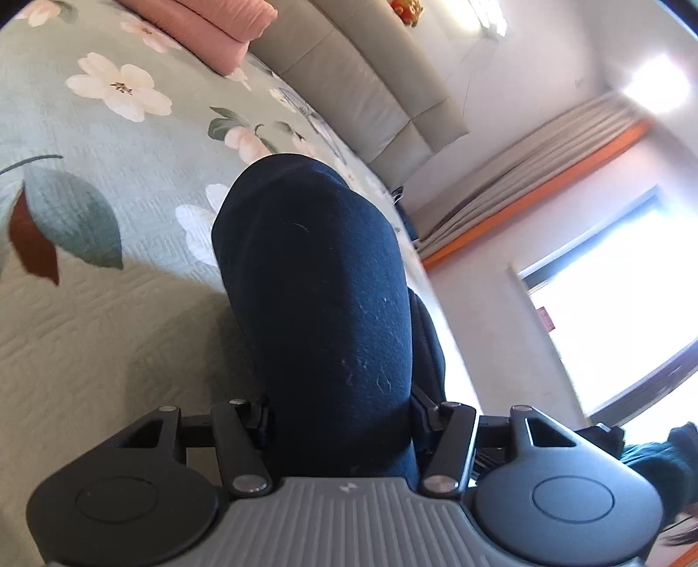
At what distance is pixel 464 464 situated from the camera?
65 millimetres

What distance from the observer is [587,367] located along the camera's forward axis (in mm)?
1384

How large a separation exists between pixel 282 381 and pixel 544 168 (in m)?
2.187

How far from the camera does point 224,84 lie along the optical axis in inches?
24.39

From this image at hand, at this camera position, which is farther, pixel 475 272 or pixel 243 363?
pixel 475 272

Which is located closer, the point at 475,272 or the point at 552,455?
the point at 552,455

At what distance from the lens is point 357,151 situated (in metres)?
1.506

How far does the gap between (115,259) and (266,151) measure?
0.486 meters

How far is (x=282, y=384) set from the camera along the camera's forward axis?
10.3cm

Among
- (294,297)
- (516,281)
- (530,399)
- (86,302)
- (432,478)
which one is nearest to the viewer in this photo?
(432,478)

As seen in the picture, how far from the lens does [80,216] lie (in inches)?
7.92

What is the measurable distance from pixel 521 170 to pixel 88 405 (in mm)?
2252

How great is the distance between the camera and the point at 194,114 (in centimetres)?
44.1

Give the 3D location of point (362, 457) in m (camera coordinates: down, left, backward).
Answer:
(0.046, -0.004, -0.094)

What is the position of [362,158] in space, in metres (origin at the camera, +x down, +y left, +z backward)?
(-0.766, -0.070, -1.548)

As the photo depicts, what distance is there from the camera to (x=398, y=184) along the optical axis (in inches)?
69.88

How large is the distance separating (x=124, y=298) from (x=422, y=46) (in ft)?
5.820
